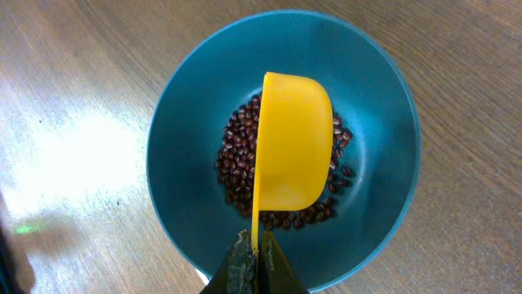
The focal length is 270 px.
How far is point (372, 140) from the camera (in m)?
0.182
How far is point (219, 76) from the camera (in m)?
0.207
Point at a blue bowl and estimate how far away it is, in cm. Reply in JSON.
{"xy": [294, 42], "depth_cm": 18.2}
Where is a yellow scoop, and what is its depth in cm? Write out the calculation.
Position in the image: (296, 125)
Opposite edges: (256, 162), (328, 168)
Size in pixels = √((328 − 256)² + (168 − 162)²) = 72 px
True size ≈ 3.1 cm
Distance = focal length × true size ÷ size in pixels = 270 × 3.1 ÷ 72 = 11.6 cm
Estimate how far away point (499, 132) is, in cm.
20.1
